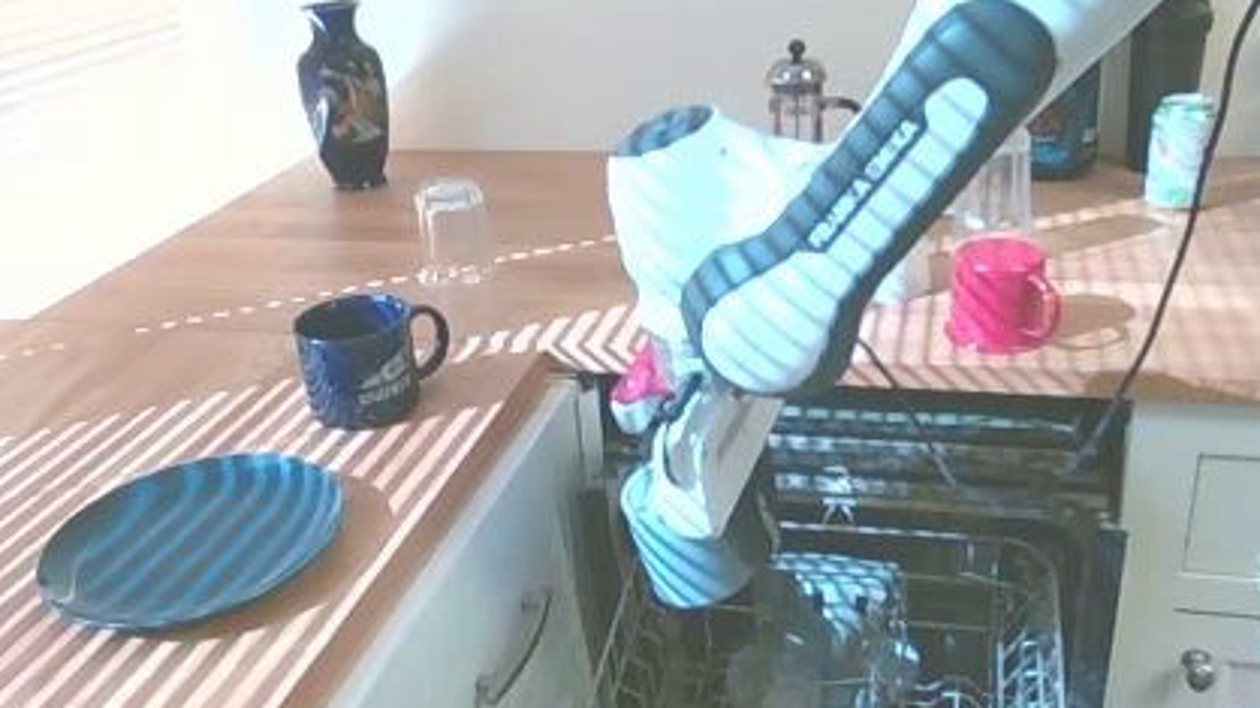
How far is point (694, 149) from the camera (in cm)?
71.7
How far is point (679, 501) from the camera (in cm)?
77.8
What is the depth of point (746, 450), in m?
0.830
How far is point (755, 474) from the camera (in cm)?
86.4
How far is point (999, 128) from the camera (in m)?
0.565
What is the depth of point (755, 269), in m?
0.633
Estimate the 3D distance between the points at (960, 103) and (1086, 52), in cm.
6.6
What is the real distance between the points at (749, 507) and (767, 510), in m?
0.020
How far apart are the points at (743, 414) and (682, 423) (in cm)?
7.1
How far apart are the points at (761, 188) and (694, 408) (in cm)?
15.9
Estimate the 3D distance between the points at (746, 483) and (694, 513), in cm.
8.6
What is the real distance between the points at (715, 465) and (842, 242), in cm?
23.1
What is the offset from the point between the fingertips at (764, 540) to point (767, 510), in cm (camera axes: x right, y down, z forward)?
-0.1, -2.7, -2.7
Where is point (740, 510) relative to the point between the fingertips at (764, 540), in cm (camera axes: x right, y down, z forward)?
-2.2, -2.8, -3.2
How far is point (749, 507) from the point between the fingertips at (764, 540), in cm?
5.2
